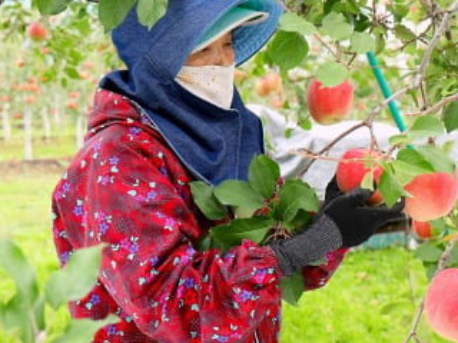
Is the gap between the camera and the black glove near <334, 229> smaller than 0.7 m? Write 1 for yes and 0 for no.
0
Looking at this photo, what's the depth of the blue head covering?
around 1.6 m
Find the distance between the white face mask near <209, 83> and the camera.
around 1.7 m
Need the closer of the spot at <405, 165> and the spot at <208, 79> to the camera.
the spot at <405, 165>
Estimate the distance from the camera to the spot at <292, 212>.
around 1.5 m
What's the z-distance of the spot at <245, 317> from the camera?
around 1.5 m
